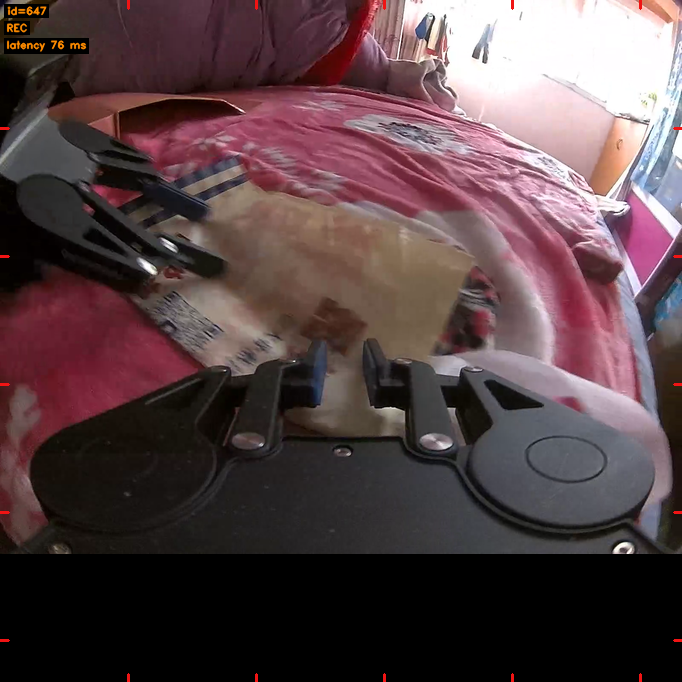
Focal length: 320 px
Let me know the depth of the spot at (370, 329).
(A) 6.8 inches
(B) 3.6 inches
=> A
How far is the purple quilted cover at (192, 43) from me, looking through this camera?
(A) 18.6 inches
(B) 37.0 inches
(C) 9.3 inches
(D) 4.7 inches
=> A
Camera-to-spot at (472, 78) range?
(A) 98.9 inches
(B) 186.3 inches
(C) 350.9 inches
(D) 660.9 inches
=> A
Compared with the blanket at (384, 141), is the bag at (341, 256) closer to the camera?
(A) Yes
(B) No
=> A
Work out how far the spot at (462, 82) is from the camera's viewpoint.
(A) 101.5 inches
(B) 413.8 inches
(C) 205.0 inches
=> A
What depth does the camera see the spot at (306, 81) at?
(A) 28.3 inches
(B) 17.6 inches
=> A
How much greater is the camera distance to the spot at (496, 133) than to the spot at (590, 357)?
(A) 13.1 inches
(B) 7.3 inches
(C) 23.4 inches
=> C
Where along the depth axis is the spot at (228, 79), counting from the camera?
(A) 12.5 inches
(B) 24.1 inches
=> B
